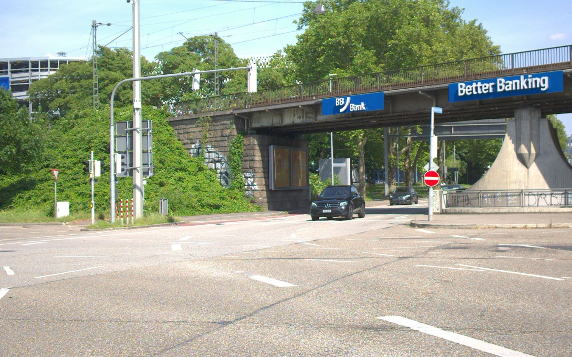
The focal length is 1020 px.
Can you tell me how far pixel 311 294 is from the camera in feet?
38.1

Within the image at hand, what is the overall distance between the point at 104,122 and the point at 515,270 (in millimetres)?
59525

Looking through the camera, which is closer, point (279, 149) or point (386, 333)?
point (386, 333)

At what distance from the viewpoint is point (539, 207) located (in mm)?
42525

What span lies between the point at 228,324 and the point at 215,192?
2027 inches

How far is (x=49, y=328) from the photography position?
9520mm

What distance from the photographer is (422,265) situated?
1552cm

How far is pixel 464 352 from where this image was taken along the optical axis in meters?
7.79

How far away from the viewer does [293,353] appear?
799 centimetres

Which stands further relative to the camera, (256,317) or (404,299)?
(404,299)

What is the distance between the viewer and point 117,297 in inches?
464

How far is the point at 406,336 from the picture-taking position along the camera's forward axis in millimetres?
8643

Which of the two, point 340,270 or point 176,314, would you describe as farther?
point 340,270

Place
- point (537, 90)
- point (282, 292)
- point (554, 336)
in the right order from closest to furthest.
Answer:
point (554, 336) → point (282, 292) → point (537, 90)

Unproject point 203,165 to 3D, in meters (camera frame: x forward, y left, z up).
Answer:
(65.27, 5.16, 0.61)

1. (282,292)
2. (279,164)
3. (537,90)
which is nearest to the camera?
(282,292)

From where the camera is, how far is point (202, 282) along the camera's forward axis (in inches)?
525

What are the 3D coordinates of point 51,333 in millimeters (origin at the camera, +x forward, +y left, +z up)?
(9238, 2109, -1430)

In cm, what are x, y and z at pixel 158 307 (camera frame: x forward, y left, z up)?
(1082, 133, -140)

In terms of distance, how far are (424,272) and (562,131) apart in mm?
38448

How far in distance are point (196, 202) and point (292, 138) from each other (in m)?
10.5

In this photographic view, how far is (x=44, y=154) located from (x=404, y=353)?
5787 centimetres

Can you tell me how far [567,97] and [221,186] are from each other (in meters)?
24.8
